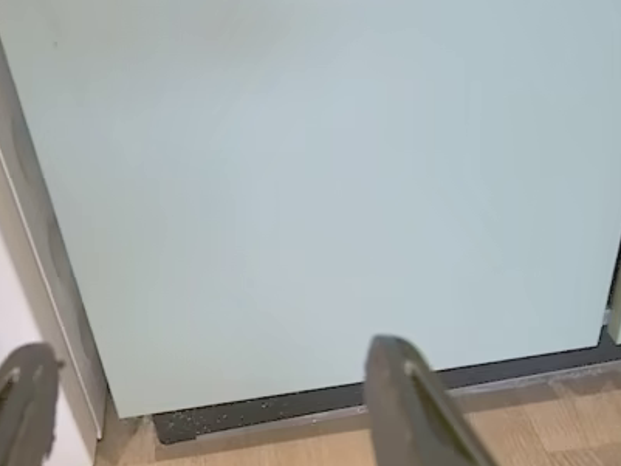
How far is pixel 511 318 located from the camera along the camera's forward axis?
2.109ft

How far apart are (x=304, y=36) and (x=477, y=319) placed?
0.291 m

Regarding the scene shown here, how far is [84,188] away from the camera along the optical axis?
49.2 centimetres

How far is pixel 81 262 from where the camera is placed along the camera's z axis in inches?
20.65

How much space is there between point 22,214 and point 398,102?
0.264 m

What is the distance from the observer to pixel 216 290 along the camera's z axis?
0.565m

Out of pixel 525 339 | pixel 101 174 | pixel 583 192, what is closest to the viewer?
pixel 101 174

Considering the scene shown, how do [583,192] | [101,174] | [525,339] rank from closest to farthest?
[101,174] → [583,192] → [525,339]

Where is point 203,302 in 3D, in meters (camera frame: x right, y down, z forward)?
(-0.082, 0.055, 0.570)

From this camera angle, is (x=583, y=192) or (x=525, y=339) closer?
(x=583, y=192)

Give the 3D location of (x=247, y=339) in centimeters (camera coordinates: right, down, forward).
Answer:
(-5.1, 8.7, 59.9)

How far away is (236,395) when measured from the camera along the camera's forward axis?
634 millimetres

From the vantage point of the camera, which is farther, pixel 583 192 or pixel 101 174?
pixel 583 192

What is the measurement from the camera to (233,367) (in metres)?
0.615

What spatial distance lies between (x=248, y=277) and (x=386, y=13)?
8.42 inches

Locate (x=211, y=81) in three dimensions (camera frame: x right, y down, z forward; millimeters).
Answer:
(-63, -94, 470)

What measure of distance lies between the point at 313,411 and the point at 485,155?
0.913 ft

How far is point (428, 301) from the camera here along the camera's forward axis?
613 millimetres

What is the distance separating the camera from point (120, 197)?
19.78 inches

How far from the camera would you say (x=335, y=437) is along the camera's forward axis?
710 millimetres

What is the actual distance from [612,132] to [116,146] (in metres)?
0.342

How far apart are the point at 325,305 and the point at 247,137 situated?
16.5 centimetres
